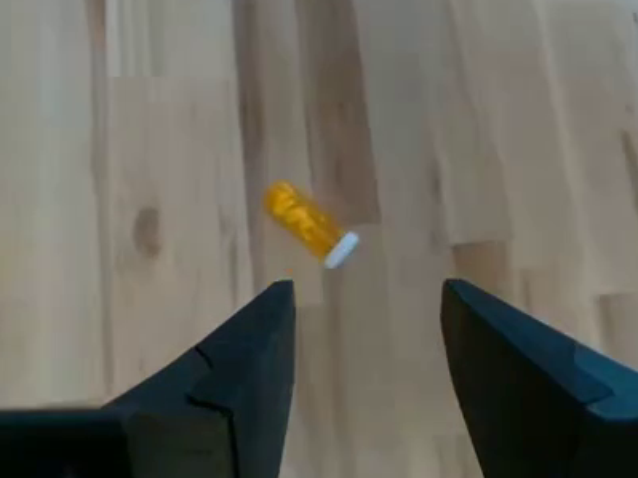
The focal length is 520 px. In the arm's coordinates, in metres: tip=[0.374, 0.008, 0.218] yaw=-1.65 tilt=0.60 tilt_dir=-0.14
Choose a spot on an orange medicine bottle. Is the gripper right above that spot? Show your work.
Orange medicine bottle: pixel (330, 242)
Going straight down, the gripper lands at: (331, 322)
Offset right in the image ~ -0.001 m
Offset up in the image ~ 0.051 m
Image right, in the arm's axes = (cos(yaw), sin(yaw)) = (cos(-1.65), sin(-1.65)) = (-0.079, -0.997)
Image up, in the arm's axes = (-sin(yaw), cos(yaw)) = (0.997, -0.079)
Move = offset right * image right + offset up * image up = -0.001 * (-0.079, -0.997) + 0.051 * (0.997, -0.079) = (0.051, -0.003) m
Goal = tip + move = (0.374, 0.008) + (0.051, -0.003) = (0.425, 0.005) m
Length of the move = sqrt(0.051**2 + (-0.003)**2) = 0.051 m
Lined up (within 0.02 m)? 0.051 >= 0.02, so no
